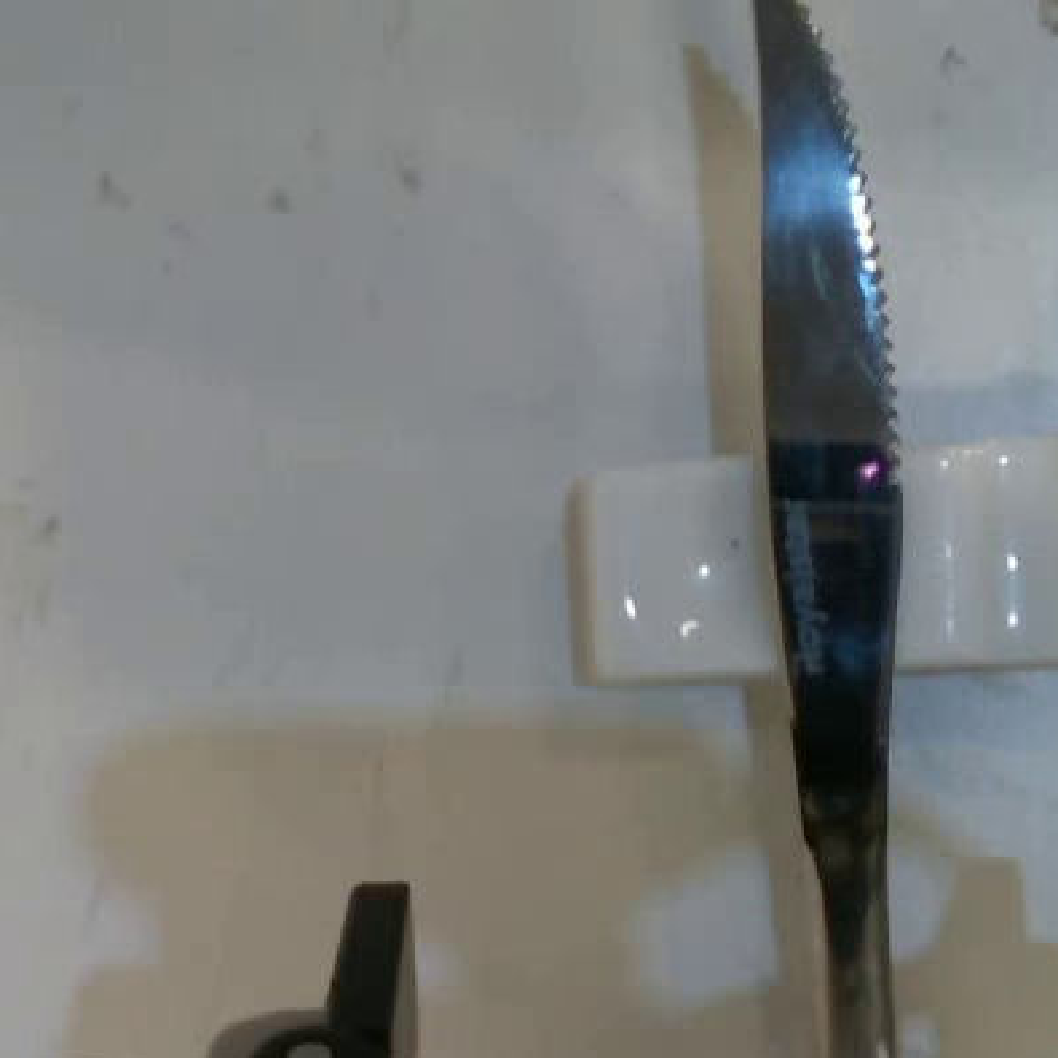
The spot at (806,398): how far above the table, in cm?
It's 3.0 centimeters up.
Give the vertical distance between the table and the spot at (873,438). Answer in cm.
Its height is 2.8 centimeters.
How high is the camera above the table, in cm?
It's 24.4 centimeters up.
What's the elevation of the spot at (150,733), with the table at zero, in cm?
It's 0.0 centimeters up.
